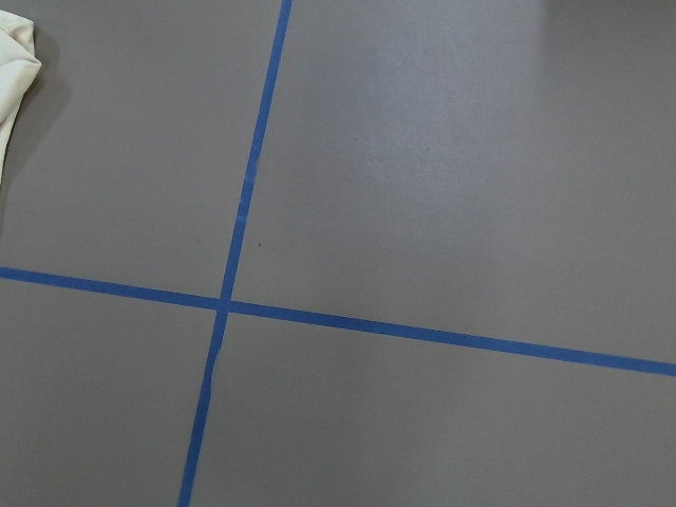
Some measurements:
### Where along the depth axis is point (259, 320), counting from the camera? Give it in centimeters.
41.7

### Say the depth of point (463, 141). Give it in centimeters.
44.3

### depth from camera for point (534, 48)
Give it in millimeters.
459

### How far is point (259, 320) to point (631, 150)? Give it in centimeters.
36.1

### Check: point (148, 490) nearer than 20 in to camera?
yes

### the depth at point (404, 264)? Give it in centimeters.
42.1

